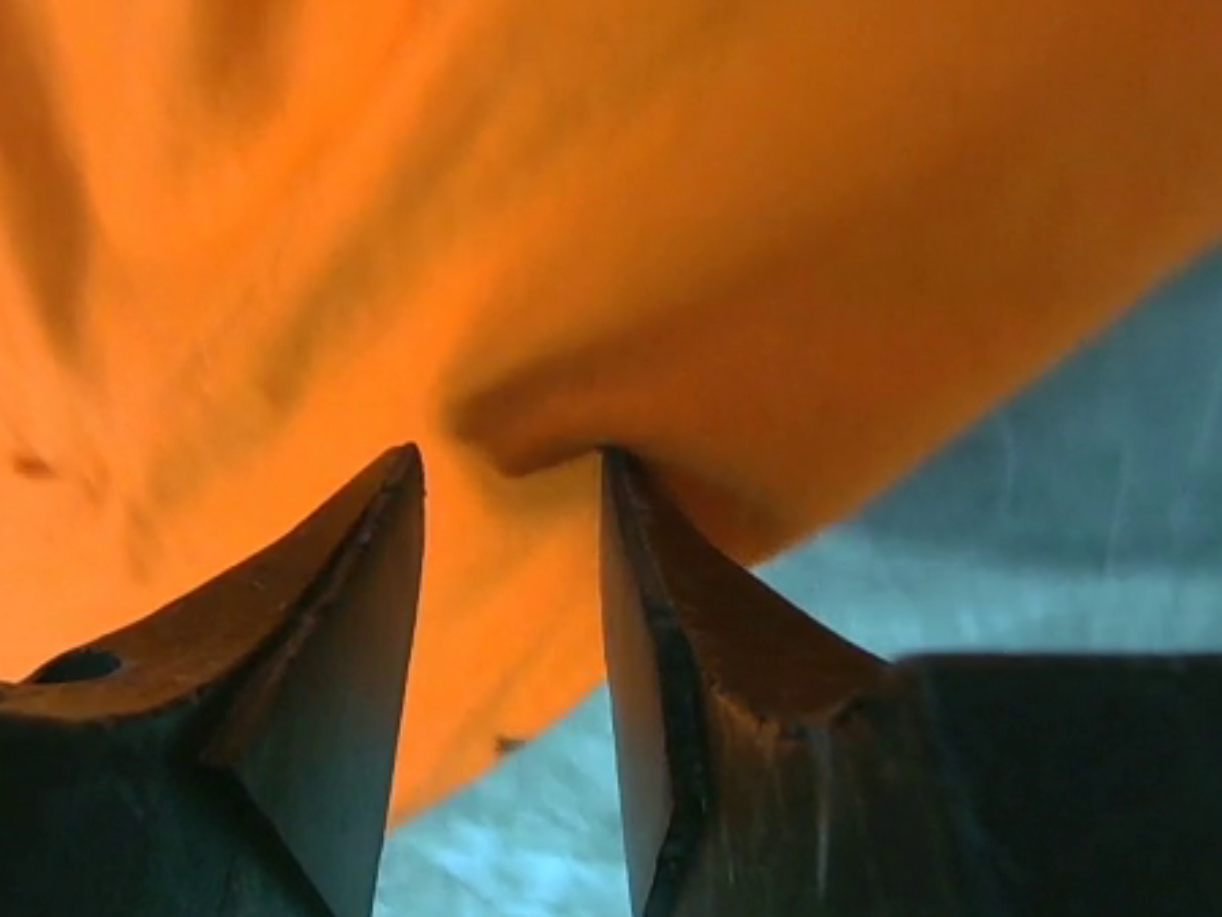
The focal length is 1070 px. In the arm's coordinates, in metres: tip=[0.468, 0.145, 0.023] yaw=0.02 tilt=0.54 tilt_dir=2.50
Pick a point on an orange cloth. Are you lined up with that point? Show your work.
Orange cloth: pixel (194, 102)
Going straight down, the gripper lands at: (521, 459)
Gap right in the picture ≈ -0.045 m
Gap up in the picture ≈ 0.048 m
Picture right, in the arm's axes = (cos(yaw), sin(yaw)) = (cos(0.02), sin(0.02)) = (1.000, 0.020)
Picture up, in the arm's axes = (-sin(yaw), cos(yaw)) = (-0.020, 1.000)
Move = gap right × picture right + gap up × picture up = -0.045 × (1.000, 0.020) + 0.048 × (-0.020, 1.000) = (-0.046, 0.047) m
Goal = tip + move = (0.468, 0.145) + (-0.046, 0.047) = (0.422, 0.192) m
Distance to move = √((-0.046)² + 0.047²) = 0.066 m
Lined up (within 0.02 m)? 0.066 ≥ 0.02, so no
